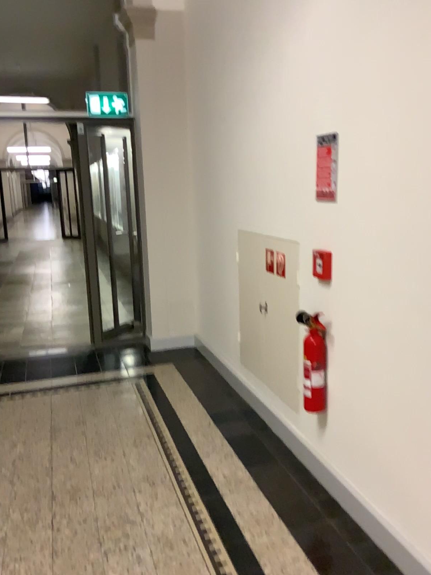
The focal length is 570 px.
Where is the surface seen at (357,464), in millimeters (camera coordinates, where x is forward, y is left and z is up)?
(2597, -651, -815)

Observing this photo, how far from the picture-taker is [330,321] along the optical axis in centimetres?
276

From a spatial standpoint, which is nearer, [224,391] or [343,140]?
[343,140]

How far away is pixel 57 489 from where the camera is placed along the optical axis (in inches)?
119

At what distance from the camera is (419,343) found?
208 centimetres

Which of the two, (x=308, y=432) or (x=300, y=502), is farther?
(x=308, y=432)

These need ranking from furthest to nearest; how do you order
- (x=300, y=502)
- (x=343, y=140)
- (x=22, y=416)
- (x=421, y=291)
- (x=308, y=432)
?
(x=22, y=416) > (x=308, y=432) > (x=300, y=502) > (x=343, y=140) > (x=421, y=291)

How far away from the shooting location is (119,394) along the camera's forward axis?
4.43 m

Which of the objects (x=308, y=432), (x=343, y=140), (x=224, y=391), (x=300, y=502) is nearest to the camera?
(x=343, y=140)

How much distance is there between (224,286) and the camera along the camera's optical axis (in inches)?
179

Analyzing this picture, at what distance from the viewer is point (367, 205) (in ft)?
7.78

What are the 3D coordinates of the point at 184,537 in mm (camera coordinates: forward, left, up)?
(2553, 141, -1124)

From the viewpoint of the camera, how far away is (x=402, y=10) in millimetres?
2021

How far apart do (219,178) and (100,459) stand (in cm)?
232

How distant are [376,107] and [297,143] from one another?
0.76 meters

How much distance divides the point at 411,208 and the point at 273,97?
147 centimetres

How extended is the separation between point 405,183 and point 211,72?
2.86m

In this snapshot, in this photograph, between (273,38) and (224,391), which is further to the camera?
(224,391)

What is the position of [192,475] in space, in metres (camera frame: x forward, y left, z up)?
(3.11, 0.13, -1.03)

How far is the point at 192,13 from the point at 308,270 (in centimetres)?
313

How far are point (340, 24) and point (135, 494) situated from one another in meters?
2.44

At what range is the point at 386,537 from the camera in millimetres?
2351

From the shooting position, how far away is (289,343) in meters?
3.26
